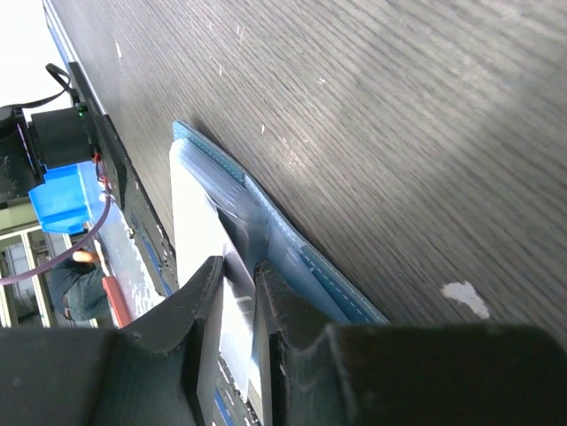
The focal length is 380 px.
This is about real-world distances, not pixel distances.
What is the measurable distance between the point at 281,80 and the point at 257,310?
0.245 feet

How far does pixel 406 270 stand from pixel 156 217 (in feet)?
0.853

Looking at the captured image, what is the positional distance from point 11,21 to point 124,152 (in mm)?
417

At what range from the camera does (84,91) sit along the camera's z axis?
16.30 inches

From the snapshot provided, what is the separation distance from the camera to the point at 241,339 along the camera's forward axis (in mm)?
156

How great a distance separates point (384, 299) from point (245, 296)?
2.11 inches

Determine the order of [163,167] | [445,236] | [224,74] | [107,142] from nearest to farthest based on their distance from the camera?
[445,236], [224,74], [163,167], [107,142]

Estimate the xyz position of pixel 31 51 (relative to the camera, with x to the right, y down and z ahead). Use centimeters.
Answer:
(-42.3, -27.2, 60.1)

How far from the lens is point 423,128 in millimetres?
83

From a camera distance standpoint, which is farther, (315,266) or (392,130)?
(315,266)

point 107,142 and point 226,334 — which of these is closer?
point 226,334

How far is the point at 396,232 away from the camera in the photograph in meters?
0.097

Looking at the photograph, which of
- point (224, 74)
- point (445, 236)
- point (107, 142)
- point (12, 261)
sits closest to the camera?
point (445, 236)

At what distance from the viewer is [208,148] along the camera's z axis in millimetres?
169

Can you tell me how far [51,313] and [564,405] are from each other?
177.08 inches

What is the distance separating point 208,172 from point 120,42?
0.553 ft

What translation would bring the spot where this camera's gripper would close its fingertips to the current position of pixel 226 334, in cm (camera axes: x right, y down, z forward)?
(-0.7, 3.4, 1.9)

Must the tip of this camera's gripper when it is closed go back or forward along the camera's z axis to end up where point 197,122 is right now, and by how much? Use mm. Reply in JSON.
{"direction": "forward", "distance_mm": 36}

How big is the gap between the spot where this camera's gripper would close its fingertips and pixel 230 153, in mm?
47

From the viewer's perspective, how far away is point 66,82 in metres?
0.444

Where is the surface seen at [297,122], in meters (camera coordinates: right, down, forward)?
(0.004, -0.028, 0.118)

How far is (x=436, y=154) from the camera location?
8.3cm

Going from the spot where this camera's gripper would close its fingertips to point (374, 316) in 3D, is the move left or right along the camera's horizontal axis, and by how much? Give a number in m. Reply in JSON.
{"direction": "right", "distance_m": 0.044}

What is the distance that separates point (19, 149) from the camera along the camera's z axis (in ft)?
1.164

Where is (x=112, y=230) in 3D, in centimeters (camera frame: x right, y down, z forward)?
(-26.4, 2.7, 56.5)

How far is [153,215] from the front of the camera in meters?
0.320

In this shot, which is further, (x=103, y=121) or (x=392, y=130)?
(x=103, y=121)
